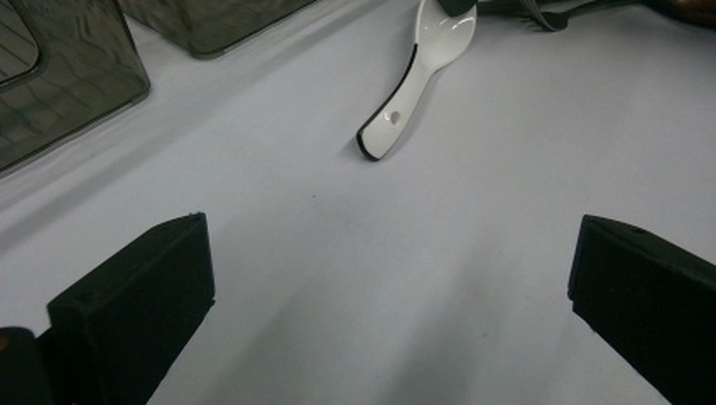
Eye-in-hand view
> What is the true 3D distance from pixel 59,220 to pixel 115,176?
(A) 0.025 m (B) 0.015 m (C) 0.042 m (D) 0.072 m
(A) 0.025 m
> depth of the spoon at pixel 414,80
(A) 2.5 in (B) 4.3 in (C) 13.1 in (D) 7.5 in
(D) 7.5 in
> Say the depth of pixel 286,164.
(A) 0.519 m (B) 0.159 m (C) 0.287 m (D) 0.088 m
(B) 0.159 m
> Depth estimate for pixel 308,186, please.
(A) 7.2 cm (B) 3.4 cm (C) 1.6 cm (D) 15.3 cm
(D) 15.3 cm
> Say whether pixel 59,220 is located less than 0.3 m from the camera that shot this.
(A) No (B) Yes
(B) Yes
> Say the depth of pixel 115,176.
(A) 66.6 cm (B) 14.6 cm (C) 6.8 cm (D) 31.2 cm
(B) 14.6 cm
